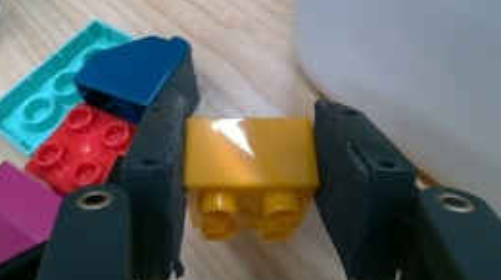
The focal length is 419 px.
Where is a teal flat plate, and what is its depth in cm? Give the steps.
Location: (47, 109)
Edge pixels: (4, 135), (113, 26)
Apparent size = √((113 − 4)² + (135 − 26)²) = 154 px
Real size ≈ 6.3 cm
Distance = focal length × real size ÷ apparent size = 419 × 6.3 ÷ 154 = 17.1 cm
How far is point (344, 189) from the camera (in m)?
0.083
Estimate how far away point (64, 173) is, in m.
0.135
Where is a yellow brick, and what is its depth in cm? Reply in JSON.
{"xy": [248, 165], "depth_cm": 9.6}
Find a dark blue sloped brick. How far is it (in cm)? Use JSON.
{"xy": [129, 73], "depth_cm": 14.2}
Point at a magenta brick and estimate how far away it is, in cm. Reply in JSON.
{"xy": [7, 210], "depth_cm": 11.6}
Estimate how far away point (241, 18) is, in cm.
19.9
